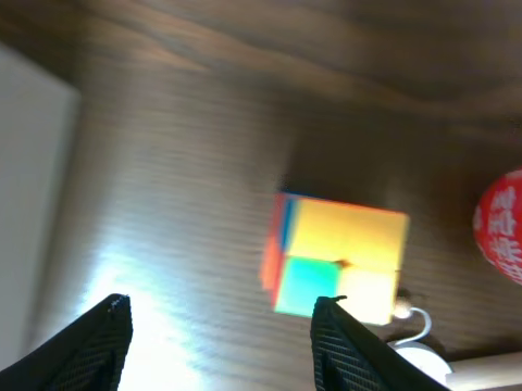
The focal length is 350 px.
Euclidean distance to the red lettered ball from fingertips (centimeters) ... 15
